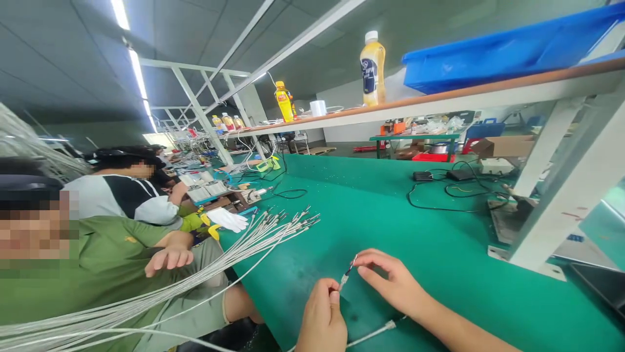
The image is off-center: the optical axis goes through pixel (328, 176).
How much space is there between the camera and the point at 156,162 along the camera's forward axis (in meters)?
1.005

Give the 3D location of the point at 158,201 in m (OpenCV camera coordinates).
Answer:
(-0.927, 0.183, 0.839)

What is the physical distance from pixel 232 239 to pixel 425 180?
0.894 metres

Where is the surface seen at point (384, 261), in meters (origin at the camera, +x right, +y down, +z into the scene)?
(0.101, 0.205, 0.277)

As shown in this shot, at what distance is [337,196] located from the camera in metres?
0.711

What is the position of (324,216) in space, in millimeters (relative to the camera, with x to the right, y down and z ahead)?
(-16, 197, 562)

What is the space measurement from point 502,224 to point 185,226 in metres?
1.520

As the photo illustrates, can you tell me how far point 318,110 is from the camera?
0.526 metres

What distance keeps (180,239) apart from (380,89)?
3.188ft

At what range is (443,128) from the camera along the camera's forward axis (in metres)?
2.097

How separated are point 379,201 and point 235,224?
0.564 metres

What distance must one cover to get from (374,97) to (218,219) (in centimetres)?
74.7

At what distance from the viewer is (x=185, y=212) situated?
1.107 m

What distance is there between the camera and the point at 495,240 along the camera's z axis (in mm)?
389

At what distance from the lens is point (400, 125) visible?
8.591ft

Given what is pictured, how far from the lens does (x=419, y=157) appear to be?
9.212 feet

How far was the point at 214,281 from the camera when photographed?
0.701m

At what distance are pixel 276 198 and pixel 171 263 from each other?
431mm
